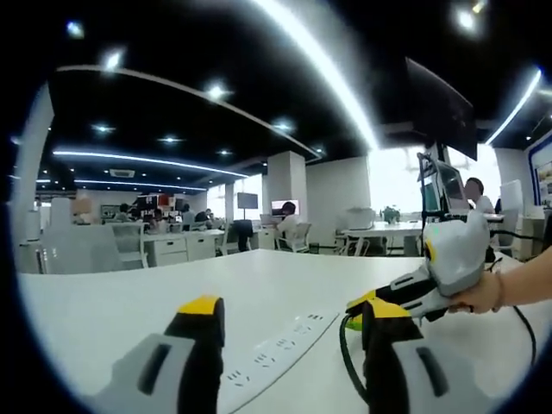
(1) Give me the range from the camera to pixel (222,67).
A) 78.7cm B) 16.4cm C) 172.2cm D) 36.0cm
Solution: C
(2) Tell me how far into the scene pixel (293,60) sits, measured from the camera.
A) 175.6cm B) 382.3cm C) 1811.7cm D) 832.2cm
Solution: A
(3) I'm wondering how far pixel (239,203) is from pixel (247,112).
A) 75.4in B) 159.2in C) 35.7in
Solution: A
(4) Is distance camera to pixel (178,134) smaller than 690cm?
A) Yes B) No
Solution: A
